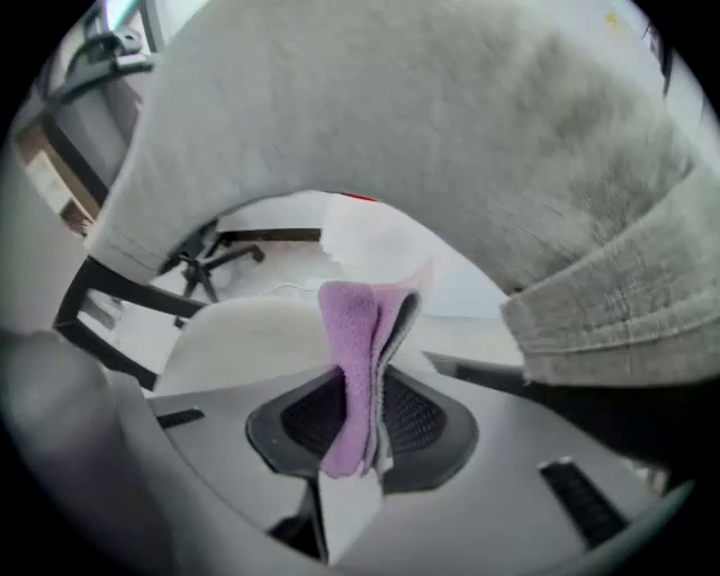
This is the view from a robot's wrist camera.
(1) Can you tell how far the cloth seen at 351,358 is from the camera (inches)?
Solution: about 4 in
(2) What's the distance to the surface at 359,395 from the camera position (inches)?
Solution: about 4 in
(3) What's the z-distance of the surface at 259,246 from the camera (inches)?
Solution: about 36 in
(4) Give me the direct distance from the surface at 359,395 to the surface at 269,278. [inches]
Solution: about 34 in
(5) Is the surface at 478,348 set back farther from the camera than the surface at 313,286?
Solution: no
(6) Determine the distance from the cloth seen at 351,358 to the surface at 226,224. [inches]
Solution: about 46 in
